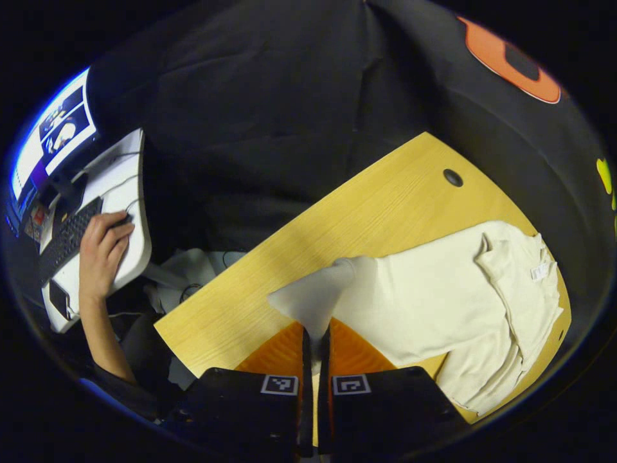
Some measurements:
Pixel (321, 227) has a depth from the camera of 11 inches.
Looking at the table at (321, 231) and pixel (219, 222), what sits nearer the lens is the table at (321, 231).
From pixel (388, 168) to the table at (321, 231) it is 8 inches.
